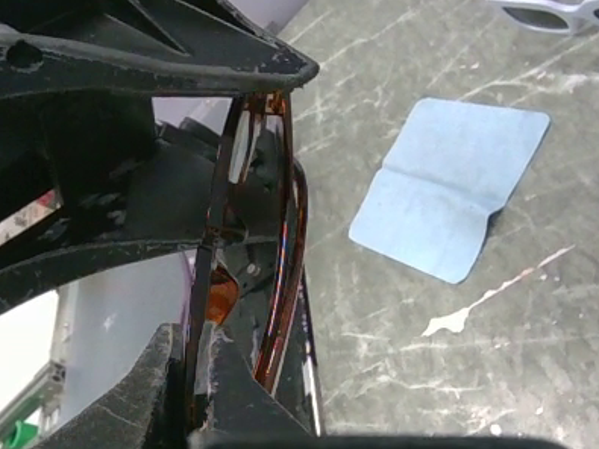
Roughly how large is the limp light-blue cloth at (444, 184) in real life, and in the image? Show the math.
Real span ≈ 13.2 cm
Opposite edges: (402, 262), (487, 106)
Span in pixels = √((487 - 402)² + (262 - 106)²) = 178 px
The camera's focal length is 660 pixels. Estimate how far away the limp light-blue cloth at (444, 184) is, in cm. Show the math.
Depth = focal length · real span / span in pixels = 660 · 13.2 / 178 = 48.9 cm
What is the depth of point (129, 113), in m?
0.241
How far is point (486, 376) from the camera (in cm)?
40.4
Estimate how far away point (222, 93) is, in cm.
18.5
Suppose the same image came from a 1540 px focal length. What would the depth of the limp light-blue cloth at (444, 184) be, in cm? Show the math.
Depth = focal length · real span / span in pixels = 1540 · 13.2 / 178 = 114.2 cm
